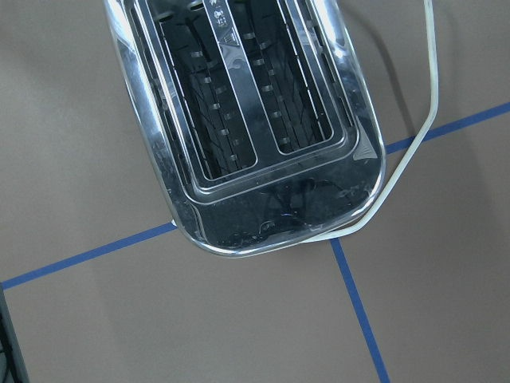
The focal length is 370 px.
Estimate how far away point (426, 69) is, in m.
0.420
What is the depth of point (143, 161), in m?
0.448
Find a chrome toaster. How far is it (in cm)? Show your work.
Location: (249, 92)
Opposite edges: (144, 138), (361, 73)
Size in the image = √((361 - 144)² + (138 - 73)²) = 227 px
True size ≈ 15.5 cm
Depth = focal length × true size / size in the image = 370 × 15.5 / 227 = 25.3 cm
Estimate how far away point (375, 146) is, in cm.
24.2
